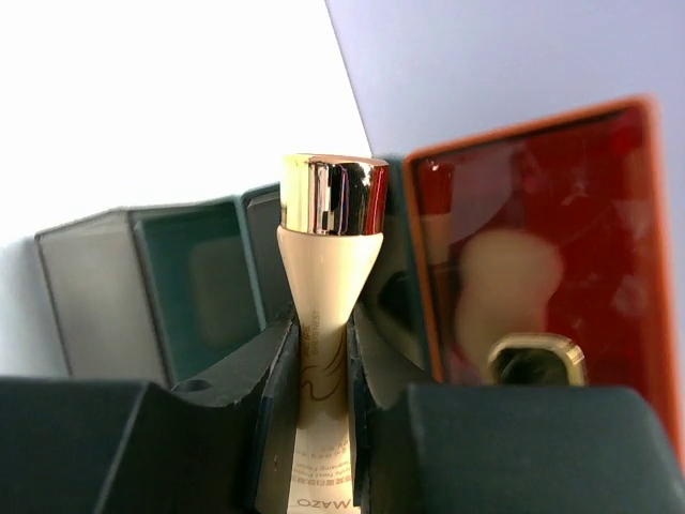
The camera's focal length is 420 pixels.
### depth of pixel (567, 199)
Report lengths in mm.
123

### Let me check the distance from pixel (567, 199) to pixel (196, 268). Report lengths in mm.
137

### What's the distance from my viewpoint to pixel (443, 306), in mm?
149

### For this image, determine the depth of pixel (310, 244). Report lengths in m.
0.115

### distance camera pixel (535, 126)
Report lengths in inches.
4.9

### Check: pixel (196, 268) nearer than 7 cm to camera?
No

